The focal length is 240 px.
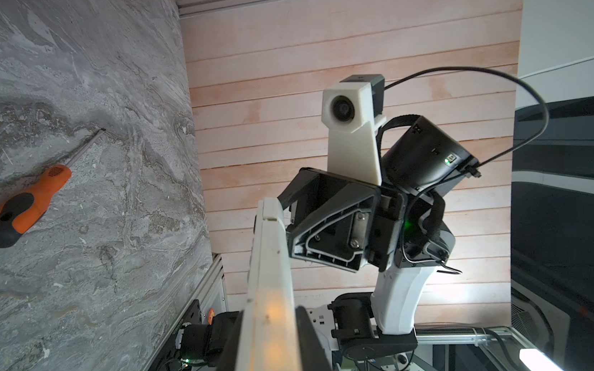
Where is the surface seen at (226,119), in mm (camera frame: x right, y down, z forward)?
(-229, -195, 747)

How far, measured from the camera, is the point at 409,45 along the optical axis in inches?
28.43

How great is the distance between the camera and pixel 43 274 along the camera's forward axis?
0.24 metres

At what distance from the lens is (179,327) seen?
0.50 m

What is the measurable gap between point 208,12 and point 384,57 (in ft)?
1.75

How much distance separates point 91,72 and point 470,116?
916mm

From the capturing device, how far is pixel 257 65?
721 millimetres

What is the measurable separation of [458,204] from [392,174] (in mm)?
668

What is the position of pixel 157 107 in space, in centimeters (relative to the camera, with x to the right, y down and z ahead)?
(-30.4, -15.9, 49.2)

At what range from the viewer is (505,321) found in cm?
85.6

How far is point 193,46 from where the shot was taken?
705 mm

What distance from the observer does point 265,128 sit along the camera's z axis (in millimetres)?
755

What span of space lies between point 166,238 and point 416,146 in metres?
0.48

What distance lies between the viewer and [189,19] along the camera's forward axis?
0.69 metres

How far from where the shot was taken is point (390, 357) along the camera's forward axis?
2.778ft

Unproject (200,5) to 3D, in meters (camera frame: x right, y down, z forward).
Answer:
(-0.280, -0.485, 0.663)

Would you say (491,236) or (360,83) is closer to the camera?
(360,83)

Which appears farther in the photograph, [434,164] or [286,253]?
[434,164]

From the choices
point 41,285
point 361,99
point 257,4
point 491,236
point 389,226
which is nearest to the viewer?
point 361,99

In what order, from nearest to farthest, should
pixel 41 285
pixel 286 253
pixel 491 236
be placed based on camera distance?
pixel 286 253 → pixel 41 285 → pixel 491 236

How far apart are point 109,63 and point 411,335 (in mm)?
648

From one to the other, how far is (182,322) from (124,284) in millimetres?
215
